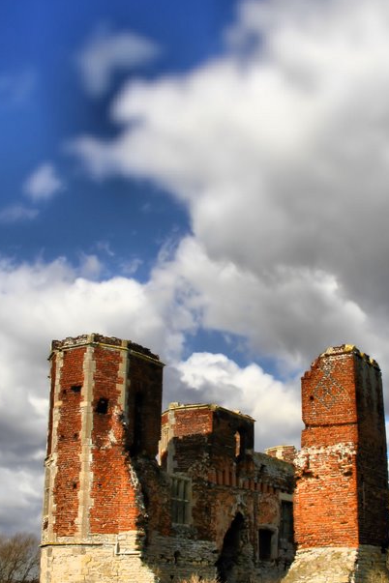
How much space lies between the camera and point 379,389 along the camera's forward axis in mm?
21243

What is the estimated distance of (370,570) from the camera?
1827cm

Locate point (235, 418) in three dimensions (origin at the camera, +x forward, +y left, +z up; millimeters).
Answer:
(29936, -1619, -5034)

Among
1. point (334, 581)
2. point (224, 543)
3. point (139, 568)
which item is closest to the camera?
point (334, 581)

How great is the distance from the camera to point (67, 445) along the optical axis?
22.7m

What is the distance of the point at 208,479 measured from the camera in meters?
27.4

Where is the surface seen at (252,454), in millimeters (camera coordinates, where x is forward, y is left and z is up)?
(30157, -2286, -6542)

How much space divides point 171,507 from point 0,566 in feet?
66.9

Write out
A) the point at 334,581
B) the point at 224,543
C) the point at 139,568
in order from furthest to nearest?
1. the point at 224,543
2. the point at 139,568
3. the point at 334,581

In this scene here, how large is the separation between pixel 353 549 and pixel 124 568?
260 inches

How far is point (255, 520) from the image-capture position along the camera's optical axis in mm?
29611

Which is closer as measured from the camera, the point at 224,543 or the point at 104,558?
the point at 104,558

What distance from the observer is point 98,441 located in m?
22.5

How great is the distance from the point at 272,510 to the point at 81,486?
11285 millimetres

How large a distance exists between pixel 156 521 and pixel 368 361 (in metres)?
8.07

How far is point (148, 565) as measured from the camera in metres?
21.8

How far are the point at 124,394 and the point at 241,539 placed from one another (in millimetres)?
9319

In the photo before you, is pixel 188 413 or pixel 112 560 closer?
pixel 112 560

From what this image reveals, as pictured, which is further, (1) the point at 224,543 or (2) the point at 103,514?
(1) the point at 224,543

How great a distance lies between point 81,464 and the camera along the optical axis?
73.3 feet

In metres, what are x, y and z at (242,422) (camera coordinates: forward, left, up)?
(30.27, -1.91, -5.25)

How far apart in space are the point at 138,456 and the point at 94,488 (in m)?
1.92

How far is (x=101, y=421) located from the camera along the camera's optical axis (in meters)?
22.8
